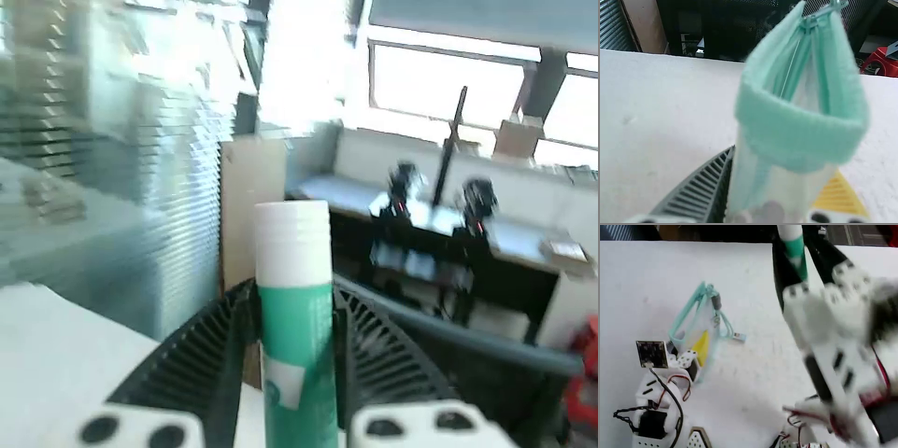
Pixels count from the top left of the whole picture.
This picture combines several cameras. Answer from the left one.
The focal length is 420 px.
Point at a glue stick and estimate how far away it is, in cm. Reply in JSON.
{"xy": [297, 317], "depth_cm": 12.0}
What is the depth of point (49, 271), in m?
0.828
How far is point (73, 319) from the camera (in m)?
0.697
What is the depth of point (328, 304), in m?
0.124
